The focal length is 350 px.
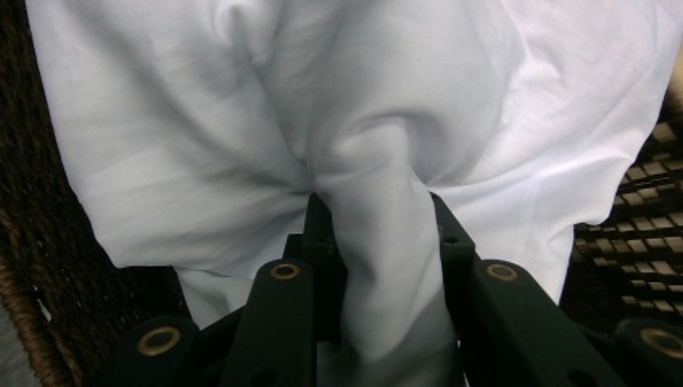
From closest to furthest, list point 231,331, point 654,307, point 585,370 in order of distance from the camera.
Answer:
1. point 585,370
2. point 231,331
3. point 654,307

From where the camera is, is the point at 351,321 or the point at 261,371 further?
the point at 351,321

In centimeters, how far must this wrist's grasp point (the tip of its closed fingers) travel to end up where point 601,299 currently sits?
24.2

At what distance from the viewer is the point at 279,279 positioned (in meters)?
0.070

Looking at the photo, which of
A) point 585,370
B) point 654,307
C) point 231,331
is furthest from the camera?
point 654,307

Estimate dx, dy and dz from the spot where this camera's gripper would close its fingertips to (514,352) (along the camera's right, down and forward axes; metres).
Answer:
(0.017, 0.017, -0.061)

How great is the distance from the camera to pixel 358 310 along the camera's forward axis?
0.071 metres

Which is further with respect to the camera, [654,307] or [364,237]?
[654,307]

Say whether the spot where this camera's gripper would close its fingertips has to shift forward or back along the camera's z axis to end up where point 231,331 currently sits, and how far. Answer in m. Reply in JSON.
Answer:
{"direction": "back", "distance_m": 0.045}

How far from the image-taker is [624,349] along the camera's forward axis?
2.31 inches

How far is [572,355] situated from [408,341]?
2.8 cm

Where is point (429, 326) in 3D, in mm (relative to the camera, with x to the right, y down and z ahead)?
(18, 27, 70)

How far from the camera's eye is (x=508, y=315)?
0.195 feet

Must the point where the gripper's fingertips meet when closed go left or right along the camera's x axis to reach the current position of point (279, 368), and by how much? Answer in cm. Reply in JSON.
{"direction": "left", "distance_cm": 1.8}

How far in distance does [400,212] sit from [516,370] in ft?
0.110

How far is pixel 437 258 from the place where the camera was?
7.4 centimetres

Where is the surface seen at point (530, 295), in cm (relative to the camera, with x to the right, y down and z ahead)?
(3.5, 1.9, 6.5)

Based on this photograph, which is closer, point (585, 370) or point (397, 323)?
point (585, 370)

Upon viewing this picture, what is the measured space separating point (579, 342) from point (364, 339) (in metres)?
0.036

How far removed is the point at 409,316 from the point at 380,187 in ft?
0.087

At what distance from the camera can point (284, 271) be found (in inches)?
2.95

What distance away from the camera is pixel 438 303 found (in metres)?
0.072

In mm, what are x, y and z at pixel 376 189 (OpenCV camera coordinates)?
(7, -1, 73)

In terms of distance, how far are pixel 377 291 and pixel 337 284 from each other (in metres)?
0.013

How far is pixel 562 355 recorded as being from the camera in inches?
1.99

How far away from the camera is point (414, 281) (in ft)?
0.231
